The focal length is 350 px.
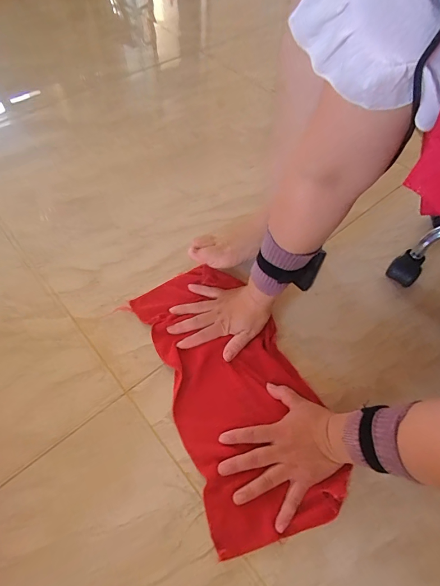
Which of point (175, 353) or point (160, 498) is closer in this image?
point (160, 498)

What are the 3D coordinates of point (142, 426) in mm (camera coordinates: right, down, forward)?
(-111, 192, 506)

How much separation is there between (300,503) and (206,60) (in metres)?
1.147

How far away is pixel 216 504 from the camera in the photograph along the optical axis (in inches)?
17.65

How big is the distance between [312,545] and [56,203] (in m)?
0.734

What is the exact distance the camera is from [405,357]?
0.569m

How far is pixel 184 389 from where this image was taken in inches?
20.82

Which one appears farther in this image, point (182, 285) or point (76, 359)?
point (182, 285)

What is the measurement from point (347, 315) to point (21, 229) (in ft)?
2.070

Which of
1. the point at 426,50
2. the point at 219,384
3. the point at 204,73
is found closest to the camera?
the point at 426,50

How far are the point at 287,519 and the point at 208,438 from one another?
137mm

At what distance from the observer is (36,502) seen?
44.9 centimetres

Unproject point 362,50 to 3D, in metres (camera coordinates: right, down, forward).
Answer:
(0.100, -0.170, 0.247)

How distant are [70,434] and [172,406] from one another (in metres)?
0.145

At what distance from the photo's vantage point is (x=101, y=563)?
0.417 m

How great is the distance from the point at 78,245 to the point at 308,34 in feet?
1.748

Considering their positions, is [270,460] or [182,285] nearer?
[270,460]

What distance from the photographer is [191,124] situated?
895 mm

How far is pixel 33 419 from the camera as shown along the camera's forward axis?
0.507m

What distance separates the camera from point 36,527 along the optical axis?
434mm

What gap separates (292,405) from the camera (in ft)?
1.632

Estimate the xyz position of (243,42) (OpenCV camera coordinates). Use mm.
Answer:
(75, -792, 1111)

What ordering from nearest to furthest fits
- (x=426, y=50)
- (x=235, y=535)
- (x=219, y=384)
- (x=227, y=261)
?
1. (x=426, y=50)
2. (x=235, y=535)
3. (x=219, y=384)
4. (x=227, y=261)
